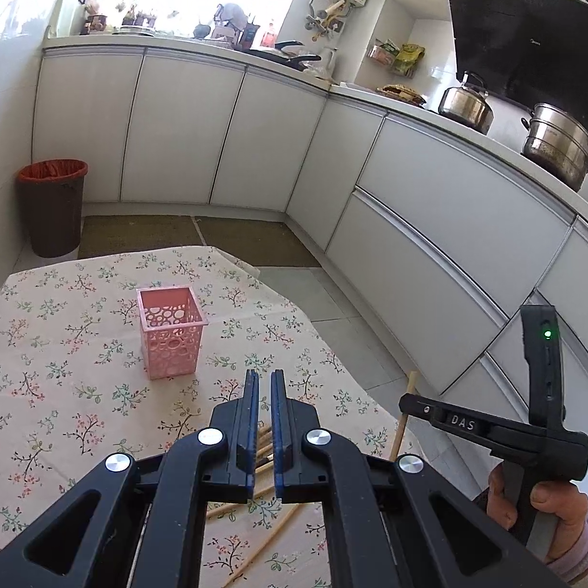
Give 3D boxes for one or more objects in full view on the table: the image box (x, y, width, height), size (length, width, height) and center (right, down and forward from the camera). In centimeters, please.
1. pink plastic basket: [137, 286, 71, 93], [8.3, 7.9, 10.1], [-16.3, 5.3, 36.1] cm

